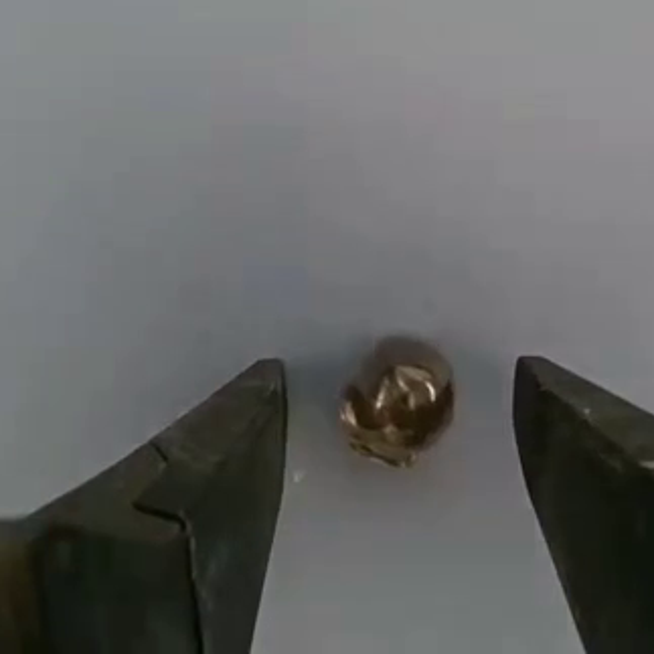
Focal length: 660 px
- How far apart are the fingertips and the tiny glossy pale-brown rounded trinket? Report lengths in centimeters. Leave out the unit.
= 0.8
